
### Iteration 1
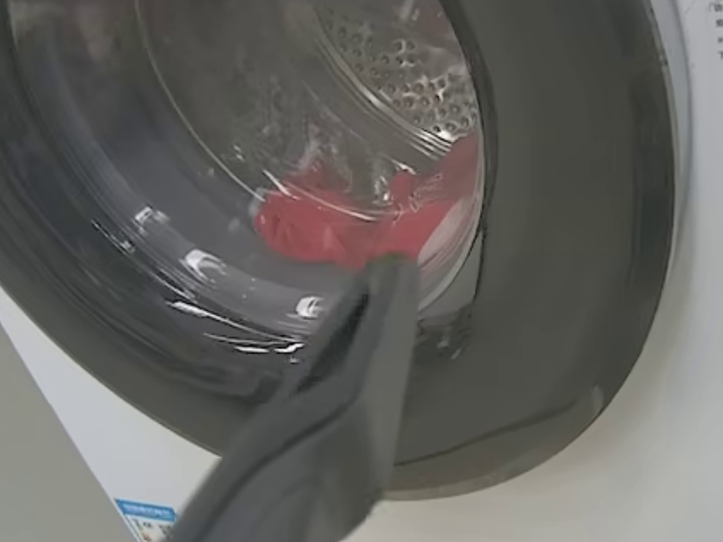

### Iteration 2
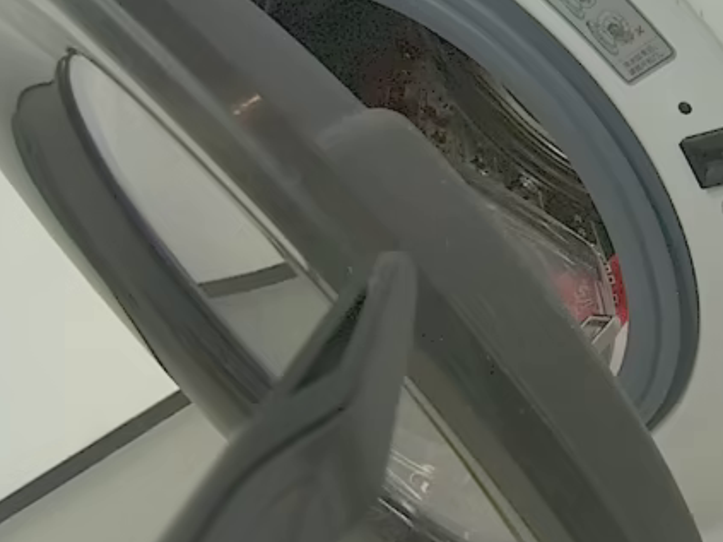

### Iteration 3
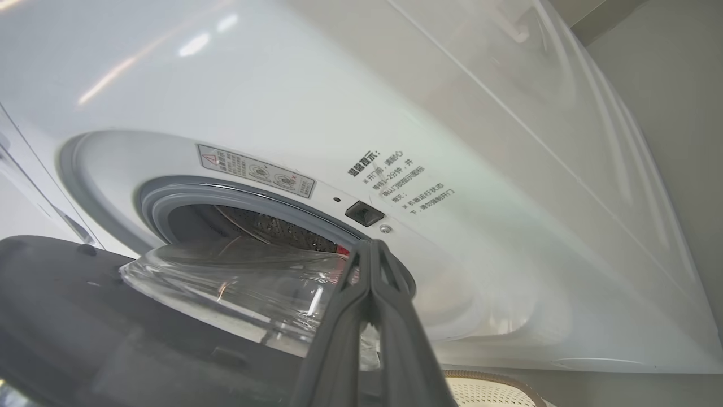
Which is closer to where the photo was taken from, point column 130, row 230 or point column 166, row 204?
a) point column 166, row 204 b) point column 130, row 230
a)
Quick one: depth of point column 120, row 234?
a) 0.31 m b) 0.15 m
a)
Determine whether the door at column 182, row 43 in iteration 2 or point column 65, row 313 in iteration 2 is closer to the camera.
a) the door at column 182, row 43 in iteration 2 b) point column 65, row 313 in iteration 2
a)
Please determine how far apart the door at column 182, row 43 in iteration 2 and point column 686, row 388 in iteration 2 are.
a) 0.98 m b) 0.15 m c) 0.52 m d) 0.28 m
d)
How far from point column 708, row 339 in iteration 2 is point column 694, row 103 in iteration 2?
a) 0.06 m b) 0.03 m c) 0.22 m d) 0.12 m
d)
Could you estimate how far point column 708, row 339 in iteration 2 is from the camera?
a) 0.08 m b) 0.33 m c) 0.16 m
b)
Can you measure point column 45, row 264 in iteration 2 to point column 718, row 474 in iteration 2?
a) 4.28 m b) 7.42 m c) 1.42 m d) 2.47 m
c)
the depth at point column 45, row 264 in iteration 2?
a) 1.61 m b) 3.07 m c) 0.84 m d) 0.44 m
a)
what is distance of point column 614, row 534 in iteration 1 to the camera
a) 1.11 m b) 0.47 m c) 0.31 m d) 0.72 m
b)
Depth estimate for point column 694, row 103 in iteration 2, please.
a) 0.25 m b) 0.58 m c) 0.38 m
a)
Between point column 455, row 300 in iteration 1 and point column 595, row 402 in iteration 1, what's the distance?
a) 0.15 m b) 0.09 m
b)
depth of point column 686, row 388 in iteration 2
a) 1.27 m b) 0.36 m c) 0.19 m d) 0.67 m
b)
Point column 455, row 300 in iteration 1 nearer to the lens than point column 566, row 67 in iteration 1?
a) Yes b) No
b)
